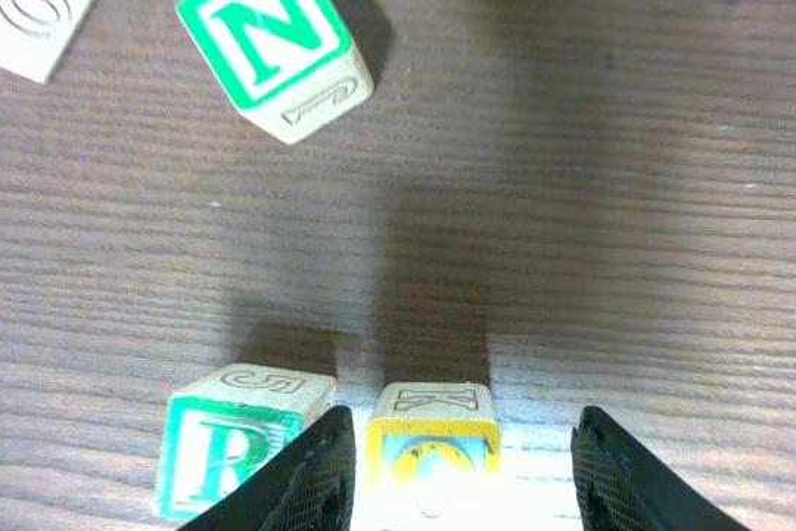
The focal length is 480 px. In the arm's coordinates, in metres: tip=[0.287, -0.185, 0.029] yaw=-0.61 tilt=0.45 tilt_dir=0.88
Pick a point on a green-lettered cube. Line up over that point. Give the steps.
Green-lettered cube: pixel (242, 412)
Where the gripper would land: (454, 421)
Offset right in the image ≈ -0.046 m
Offset up in the image ≈ 0.001 m
Image right, in the arm's axes = (cos(yaw), sin(yaw)) = (cos(-0.61), sin(-0.61)) = (0.820, -0.573)
Image up, in the arm's axes = (-sin(yaw), cos(yaw)) = (0.573, 0.820)
Move = offset right · image right + offset up · image up = -0.046 · (0.820, -0.573) + 0.001 · (0.573, 0.820) = (-0.037, 0.027) m
Target = tip + move = (0.287, -0.185) + (-0.037, 0.027) = (0.250, -0.158) m
Length of the move = √((-0.037)² + 0.027²) = 0.046 m
Already lined up (within 0.02 m)? 0.046 ≥ 0.02, so no
